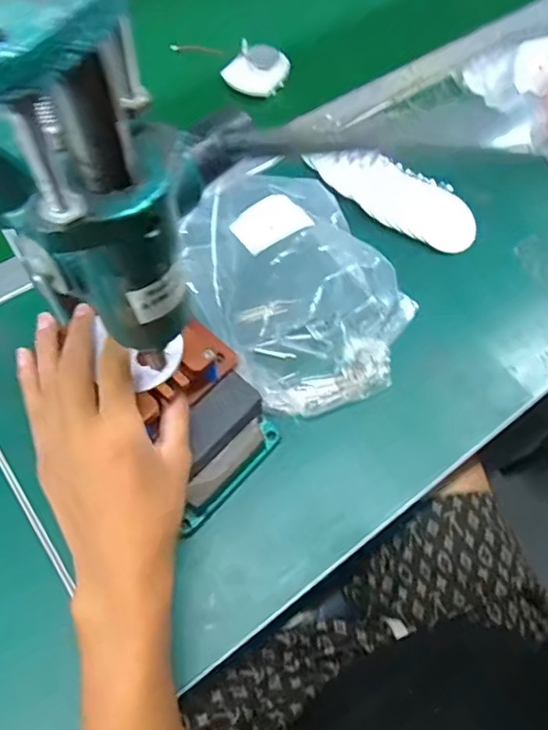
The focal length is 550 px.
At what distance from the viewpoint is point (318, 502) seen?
0.420 meters

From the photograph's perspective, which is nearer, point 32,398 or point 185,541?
point 32,398

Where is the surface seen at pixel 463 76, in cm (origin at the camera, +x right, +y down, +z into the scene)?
(21.9, -33.4, 63.4)

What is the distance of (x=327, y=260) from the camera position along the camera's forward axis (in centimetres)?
41.8

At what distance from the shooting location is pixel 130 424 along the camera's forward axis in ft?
1.008

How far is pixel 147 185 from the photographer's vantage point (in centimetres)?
19.8

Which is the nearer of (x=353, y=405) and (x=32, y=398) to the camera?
(x=32, y=398)

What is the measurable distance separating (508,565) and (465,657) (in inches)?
5.21

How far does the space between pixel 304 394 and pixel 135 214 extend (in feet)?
0.907

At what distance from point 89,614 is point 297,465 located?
0.597 ft

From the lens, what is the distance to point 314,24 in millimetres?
1342

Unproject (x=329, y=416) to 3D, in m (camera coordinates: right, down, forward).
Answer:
(0.045, 0.041, 0.443)

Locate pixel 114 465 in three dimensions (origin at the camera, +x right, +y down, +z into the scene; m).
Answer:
(-0.087, 0.055, 0.299)

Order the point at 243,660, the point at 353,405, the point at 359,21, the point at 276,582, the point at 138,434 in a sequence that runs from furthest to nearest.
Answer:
the point at 359,21
the point at 243,660
the point at 353,405
the point at 276,582
the point at 138,434

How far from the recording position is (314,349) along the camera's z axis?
47.0 cm

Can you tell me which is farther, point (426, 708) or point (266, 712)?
point (266, 712)

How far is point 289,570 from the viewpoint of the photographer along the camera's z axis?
397mm

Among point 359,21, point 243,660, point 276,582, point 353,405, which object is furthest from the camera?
point 359,21

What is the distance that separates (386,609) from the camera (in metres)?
0.558

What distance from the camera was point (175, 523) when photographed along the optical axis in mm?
329

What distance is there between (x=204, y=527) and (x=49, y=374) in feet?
0.522

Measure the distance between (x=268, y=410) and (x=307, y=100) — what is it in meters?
1.236

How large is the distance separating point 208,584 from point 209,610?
0.055ft
